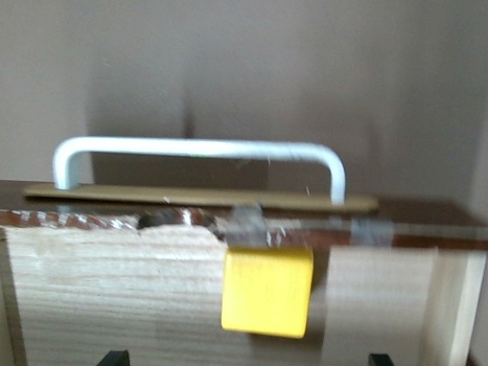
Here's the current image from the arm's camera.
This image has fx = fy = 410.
So in this frame, is the gripper off to the right or the left of the handle located at 199,151? Return JSON.

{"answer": "right"}

Does forward motion of 30 mm put the gripper's fingertips on the near side of the point level with the block located at 268,291? Return JSON.

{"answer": true}

Please state how far the block located at 268,291 has to travel left/right, up/down and forward/back, in directions relative to the camera, to get to the handle located at 199,151. Use mm. A rough figure will do. Positive means right and up and forward. Return JSON.

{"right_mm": -37, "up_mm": 77, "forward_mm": -10}

